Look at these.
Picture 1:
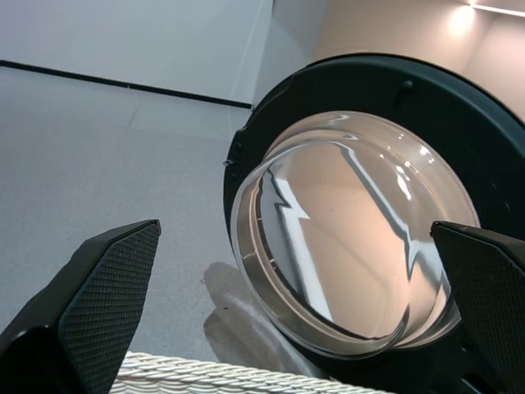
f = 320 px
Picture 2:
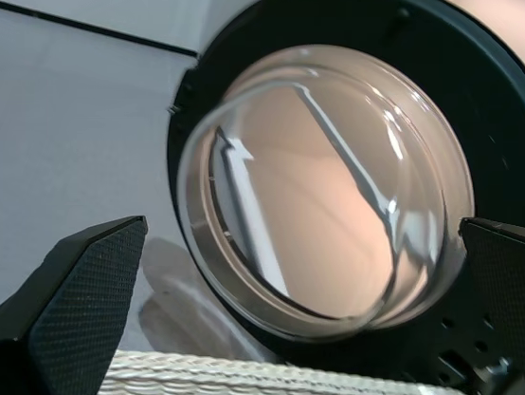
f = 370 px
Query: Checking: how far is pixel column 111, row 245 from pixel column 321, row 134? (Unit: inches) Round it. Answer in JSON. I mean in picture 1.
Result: {"estimate_in": 11}
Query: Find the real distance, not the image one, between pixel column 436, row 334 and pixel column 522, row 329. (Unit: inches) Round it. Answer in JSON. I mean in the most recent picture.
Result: {"estimate_in": 10}
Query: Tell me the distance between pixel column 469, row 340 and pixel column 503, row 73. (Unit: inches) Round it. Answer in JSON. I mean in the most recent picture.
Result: {"estimate_in": 8}
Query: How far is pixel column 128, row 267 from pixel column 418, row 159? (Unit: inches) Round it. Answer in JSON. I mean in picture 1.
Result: {"estimate_in": 10}
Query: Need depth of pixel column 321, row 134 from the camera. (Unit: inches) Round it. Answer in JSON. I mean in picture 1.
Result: {"estimate_in": 13}
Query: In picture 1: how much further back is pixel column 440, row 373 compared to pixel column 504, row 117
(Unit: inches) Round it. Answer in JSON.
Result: {"estimate_in": 4}
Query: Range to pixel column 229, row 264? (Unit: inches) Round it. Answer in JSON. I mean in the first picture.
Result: {"estimate_in": 30}
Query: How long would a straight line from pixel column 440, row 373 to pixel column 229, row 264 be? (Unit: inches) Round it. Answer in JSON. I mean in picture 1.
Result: {"estimate_in": 20}
